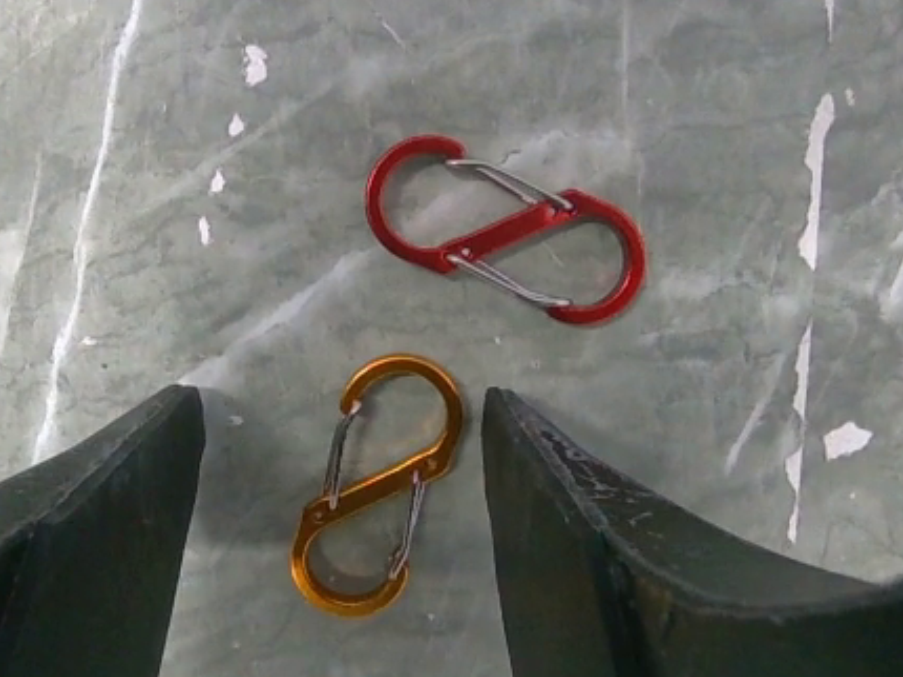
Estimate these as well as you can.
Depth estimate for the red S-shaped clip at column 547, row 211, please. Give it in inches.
5.7in
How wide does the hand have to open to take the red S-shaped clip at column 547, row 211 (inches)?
0.7in
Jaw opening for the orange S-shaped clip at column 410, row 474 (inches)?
0.7in
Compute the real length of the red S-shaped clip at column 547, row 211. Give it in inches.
2.0in
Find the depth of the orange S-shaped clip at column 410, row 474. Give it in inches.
6.0in
